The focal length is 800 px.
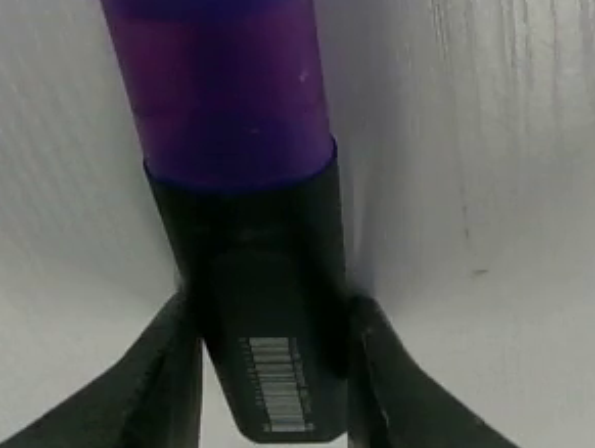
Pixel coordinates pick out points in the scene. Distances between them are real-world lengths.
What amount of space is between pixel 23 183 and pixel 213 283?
0.04 meters

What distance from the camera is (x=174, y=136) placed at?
105mm

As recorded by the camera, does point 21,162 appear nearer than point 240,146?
No

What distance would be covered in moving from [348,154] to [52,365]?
83 millimetres

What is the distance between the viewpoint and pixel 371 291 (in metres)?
0.15

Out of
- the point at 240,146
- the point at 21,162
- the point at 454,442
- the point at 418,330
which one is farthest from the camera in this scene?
the point at 418,330

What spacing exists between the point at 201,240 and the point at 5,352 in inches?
2.80

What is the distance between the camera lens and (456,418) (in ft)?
0.30

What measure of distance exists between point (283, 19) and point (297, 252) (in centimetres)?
3.8

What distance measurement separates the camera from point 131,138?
0.416ft

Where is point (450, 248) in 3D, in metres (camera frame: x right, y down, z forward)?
(0.027, 0.004, 0.139)

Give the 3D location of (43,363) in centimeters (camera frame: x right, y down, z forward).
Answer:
(-5.2, 2.9, 16.9)

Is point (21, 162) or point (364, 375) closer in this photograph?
point (364, 375)

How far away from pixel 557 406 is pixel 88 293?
0.10m

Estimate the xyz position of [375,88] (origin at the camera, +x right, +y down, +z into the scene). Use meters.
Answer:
(0.012, -0.020, 0.118)

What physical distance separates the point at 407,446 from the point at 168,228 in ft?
0.18

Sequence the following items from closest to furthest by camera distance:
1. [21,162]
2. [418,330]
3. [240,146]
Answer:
[240,146]
[21,162]
[418,330]

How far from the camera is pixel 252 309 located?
12.9 cm

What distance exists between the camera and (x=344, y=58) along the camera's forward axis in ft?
0.38

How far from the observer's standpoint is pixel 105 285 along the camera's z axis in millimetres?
151

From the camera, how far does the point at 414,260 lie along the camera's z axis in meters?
0.14

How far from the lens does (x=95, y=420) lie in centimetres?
9.2

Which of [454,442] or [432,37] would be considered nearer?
[454,442]
